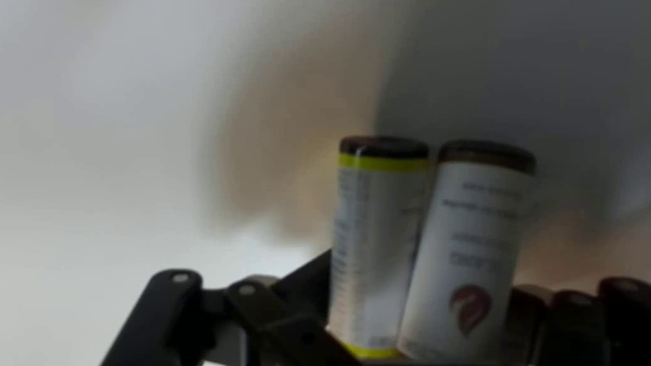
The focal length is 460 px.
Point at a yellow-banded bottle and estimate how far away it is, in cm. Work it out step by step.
Pixel: (377, 249)
Edges: (332, 244), (414, 250)
Apparent size = √((414 - 332)² + (250 - 244)²) = 82 px
Actual size ≈ 2.2 cm
Distance = focal length × actual size / apparent size = 460 × 2.2 / 82 = 12.3 cm
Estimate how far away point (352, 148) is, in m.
0.12
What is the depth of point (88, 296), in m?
0.18
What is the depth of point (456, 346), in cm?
11.9
